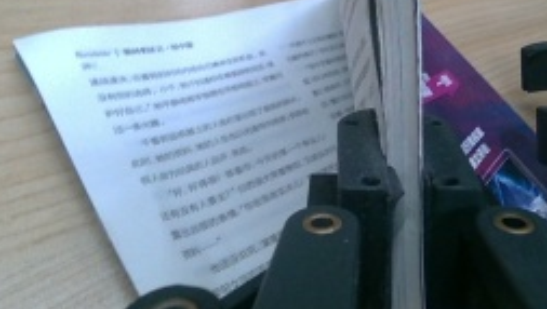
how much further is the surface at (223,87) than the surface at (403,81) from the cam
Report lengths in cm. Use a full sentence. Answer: Subtracting the depth of the surface at (403,81) from that of the surface at (223,87) gives 11 cm.
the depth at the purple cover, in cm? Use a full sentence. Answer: Relative to the camera, the purple cover sits at a depth of 19 cm.
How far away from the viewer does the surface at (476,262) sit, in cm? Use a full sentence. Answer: The z-distance from the camera to the surface at (476,262) is 7 cm.
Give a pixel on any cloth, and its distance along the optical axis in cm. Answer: No cloth in view, so I can't say.
